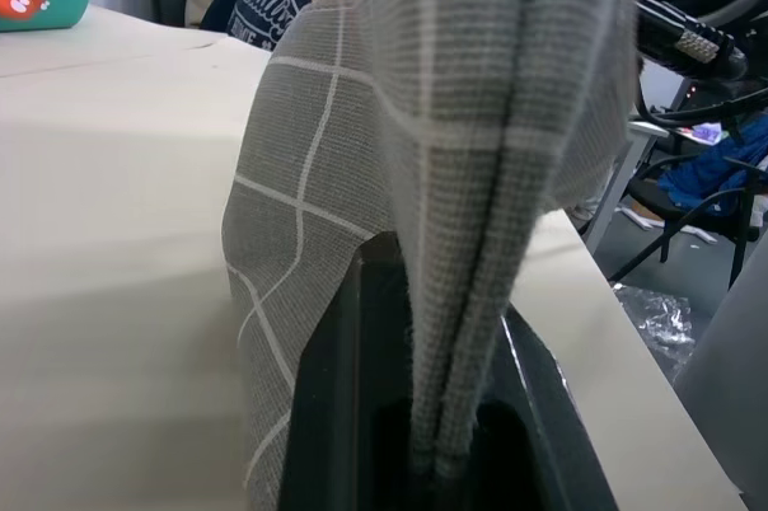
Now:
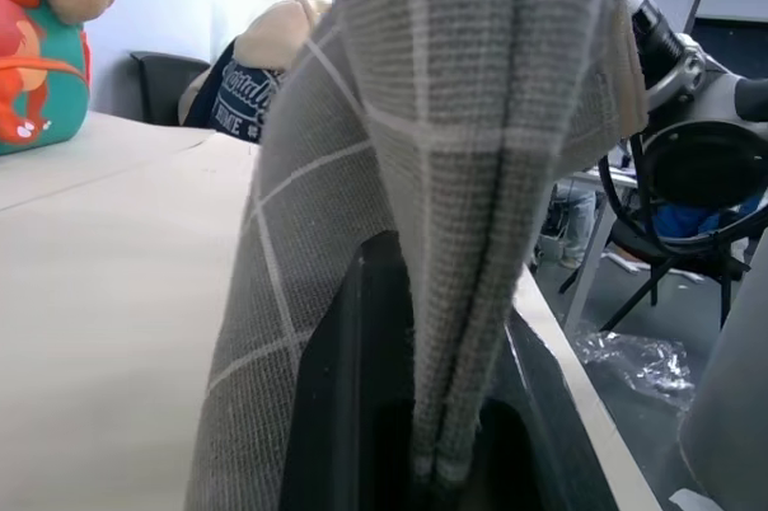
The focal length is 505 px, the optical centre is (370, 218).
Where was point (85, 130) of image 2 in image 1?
[89, 20]
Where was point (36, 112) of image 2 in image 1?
out of view
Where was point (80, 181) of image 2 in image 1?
[79, 64]
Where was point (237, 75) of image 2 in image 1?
out of view
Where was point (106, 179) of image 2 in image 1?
[107, 66]
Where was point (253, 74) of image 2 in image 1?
out of view
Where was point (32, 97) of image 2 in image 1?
out of view
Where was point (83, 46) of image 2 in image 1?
out of view
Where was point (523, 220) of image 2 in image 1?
on the gripper
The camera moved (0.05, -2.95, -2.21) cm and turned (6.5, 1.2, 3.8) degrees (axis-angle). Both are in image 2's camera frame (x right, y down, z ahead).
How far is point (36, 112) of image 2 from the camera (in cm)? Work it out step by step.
Same point in image 1: out of view, so can't triangulate
Depth ~ 45.3 cm
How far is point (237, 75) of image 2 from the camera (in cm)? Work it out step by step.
Same point in image 1: out of view, so can't triangulate
Depth ~ 90.3 cm
